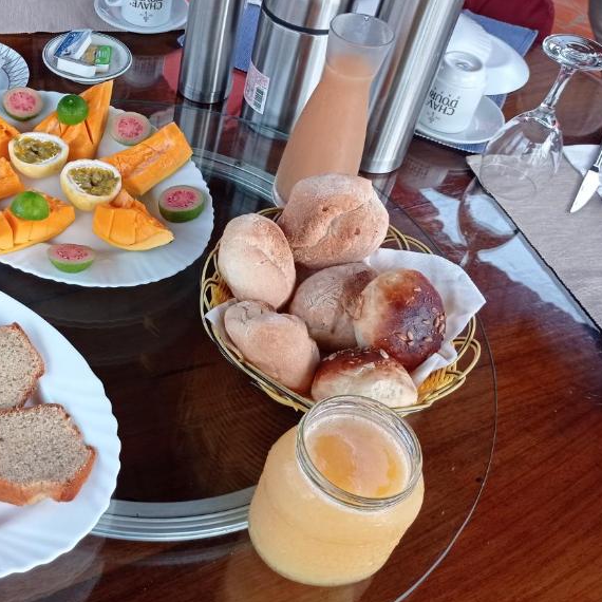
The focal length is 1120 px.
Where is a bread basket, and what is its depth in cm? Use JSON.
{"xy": [301, 402], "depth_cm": 84.3}
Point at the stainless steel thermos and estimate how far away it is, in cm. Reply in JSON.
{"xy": [422, 10], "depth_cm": 105.4}
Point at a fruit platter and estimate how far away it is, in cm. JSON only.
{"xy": [61, 184], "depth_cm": 104.9}
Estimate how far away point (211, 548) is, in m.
0.84
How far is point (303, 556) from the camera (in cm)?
79.9
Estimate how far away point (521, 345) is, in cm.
100.1
